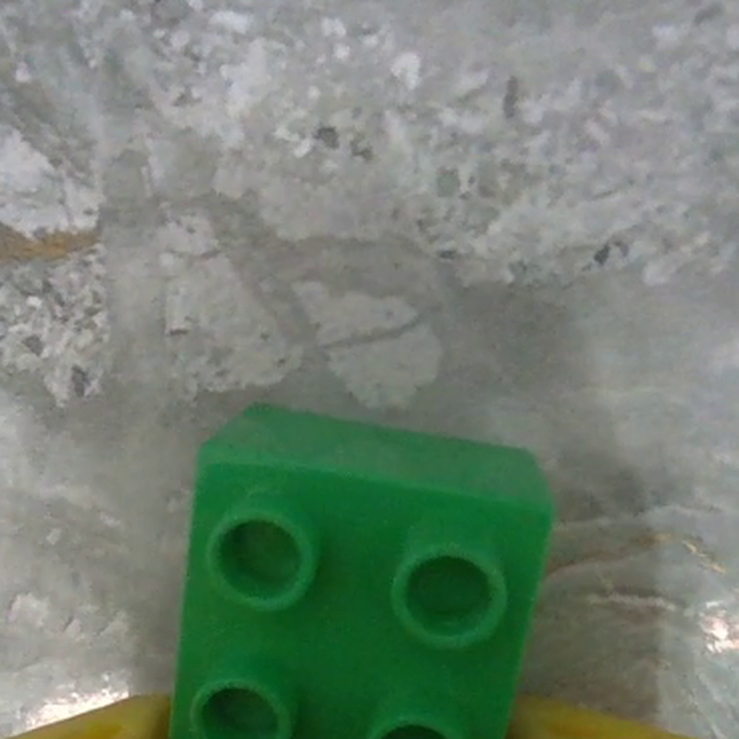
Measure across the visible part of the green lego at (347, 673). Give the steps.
Physical size ≈ 3.1 cm
Edges: (181, 645), (511, 702)
Size in pixels = √((511 - 181)² + (702 - 645)²) = 335 px
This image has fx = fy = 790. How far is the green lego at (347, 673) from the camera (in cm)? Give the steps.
Depth = focal length · physical size / size in pixels = 790 · 3.1 / 335 = 7.3 cm
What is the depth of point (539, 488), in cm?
7.1
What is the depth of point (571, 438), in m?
0.083
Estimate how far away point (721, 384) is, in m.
0.080
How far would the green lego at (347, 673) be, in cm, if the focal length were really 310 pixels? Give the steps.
Depth = focal length · physical size / size in pixels = 310 · 3.1 / 335 = 2.9 cm
